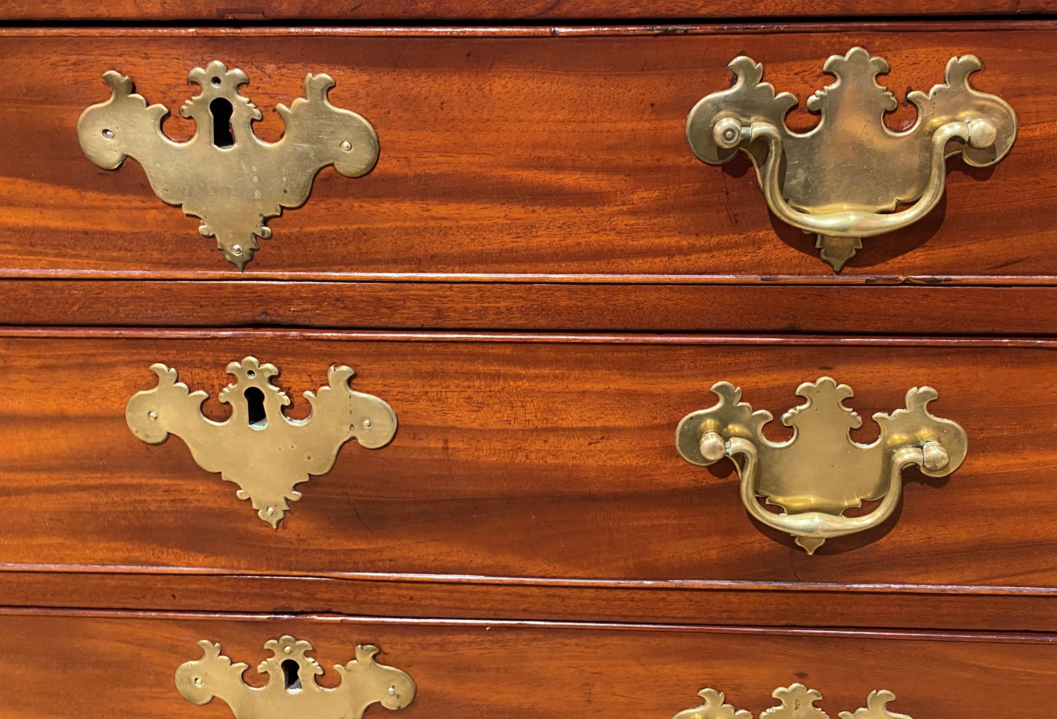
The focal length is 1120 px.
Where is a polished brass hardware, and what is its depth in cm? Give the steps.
Pixel: (851, 146)
Edge pixels: (692, 149), (1013, 140)
Apparent span = √((1013 - 692)² + (149 - 140)²) = 321 px
Actual span ≈ 11.4 cm
Depth = focal length × actual span / apparent span = 1120 × 11.4 / 321 = 39.8 cm
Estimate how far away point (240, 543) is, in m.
0.467
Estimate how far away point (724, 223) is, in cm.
41.6
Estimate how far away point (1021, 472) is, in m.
0.436
